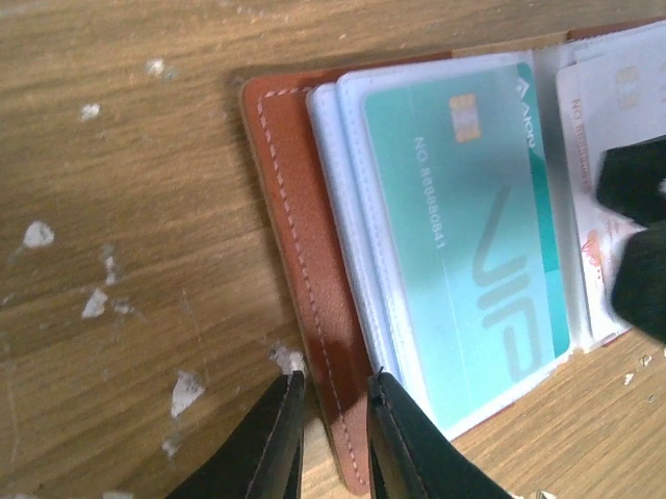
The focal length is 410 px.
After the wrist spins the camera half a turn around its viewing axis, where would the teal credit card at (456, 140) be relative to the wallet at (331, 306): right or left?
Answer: left
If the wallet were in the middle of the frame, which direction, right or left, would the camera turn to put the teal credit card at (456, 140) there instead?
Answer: right
